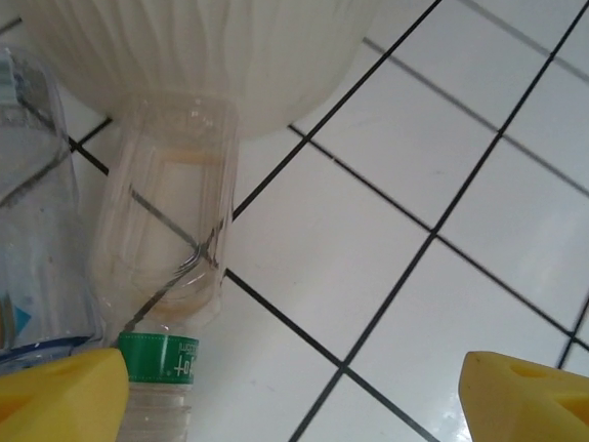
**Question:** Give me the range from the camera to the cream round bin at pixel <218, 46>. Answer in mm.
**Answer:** Depth: 172mm.

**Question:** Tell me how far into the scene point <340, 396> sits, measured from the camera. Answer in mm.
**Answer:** It's about 209mm away.

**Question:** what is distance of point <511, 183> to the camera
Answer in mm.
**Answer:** Roughly 275mm.

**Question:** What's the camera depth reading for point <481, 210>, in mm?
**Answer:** Around 263mm.

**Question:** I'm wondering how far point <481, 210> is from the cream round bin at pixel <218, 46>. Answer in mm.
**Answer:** It's about 191mm.

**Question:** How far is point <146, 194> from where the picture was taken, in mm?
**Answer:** 234mm.

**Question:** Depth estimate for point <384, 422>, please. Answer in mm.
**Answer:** Somewhere near 207mm.

